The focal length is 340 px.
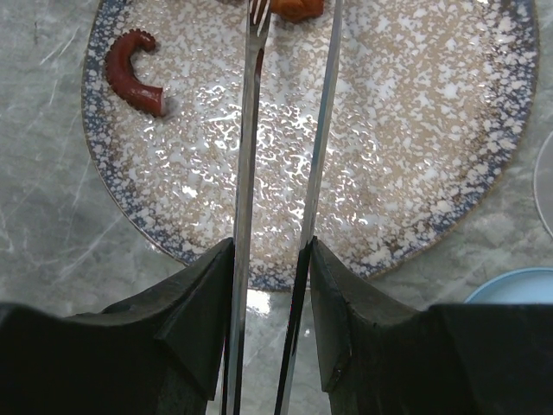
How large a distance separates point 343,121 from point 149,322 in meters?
0.176

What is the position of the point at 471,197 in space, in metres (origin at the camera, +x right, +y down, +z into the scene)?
(0.101, -0.004, 0.181)

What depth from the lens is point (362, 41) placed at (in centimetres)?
21.0

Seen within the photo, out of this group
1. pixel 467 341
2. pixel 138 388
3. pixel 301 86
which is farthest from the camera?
pixel 301 86

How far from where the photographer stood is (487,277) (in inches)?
7.75

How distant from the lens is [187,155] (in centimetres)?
22.1

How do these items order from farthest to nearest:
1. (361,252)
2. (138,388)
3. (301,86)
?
(301,86)
(361,252)
(138,388)

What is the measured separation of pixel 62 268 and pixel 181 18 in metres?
0.193

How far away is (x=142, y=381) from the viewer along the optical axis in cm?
6.0

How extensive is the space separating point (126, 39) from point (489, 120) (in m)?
0.231

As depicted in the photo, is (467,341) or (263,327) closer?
(467,341)

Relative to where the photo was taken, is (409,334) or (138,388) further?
(138,388)

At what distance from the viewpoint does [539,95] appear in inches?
7.89

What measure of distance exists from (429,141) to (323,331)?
147 mm

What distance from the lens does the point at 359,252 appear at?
0.637 ft

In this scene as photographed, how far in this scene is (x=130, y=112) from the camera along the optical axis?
227 millimetres

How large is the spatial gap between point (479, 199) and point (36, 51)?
324mm

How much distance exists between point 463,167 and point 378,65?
80 mm

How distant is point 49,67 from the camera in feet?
0.833

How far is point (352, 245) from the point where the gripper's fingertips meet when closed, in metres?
0.067

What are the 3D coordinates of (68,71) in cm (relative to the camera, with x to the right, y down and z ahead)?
(-16.0, -10.0, 25.1)

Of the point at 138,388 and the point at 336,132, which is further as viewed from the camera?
the point at 336,132

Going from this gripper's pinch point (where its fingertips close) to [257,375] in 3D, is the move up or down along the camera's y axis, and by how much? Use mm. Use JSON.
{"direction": "down", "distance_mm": 89}

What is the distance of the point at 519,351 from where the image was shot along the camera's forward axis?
3.1cm

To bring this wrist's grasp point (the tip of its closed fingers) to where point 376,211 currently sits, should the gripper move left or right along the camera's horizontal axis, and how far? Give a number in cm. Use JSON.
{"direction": "right", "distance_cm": 6.0}

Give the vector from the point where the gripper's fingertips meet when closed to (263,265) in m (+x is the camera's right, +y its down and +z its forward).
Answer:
(-0.006, 0.017, 0.052)

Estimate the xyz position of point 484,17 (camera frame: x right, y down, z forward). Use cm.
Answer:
(11.8, -11.0, 19.7)
